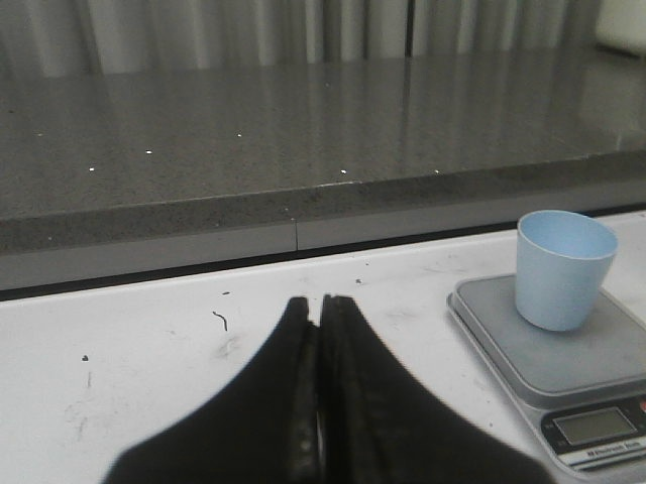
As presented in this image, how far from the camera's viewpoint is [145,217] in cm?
52.4

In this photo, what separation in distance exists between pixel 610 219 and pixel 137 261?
0.609m

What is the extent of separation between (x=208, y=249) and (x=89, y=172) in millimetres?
172

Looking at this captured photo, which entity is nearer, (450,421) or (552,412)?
(450,421)

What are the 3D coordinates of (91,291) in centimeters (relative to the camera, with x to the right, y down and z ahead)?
(-25.3, 7.9, 54.3)

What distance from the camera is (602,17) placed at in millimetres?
1137

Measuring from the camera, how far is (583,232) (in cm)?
42.9

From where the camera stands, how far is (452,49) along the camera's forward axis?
1.195 m

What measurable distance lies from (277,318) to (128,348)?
0.141m

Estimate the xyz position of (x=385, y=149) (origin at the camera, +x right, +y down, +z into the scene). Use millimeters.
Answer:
(81, -92, 651)

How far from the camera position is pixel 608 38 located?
44.37 inches

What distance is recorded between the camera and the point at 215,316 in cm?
50.4

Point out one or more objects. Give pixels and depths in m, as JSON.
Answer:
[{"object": "cup", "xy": [561, 268], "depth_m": 0.384}, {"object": "scale", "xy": [566, 364], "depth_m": 0.392}]

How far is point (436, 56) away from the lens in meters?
1.167

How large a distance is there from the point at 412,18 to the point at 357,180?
0.731m

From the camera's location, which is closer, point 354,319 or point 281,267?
point 354,319

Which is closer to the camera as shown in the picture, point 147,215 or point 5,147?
point 147,215

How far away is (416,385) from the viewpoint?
0.077 m
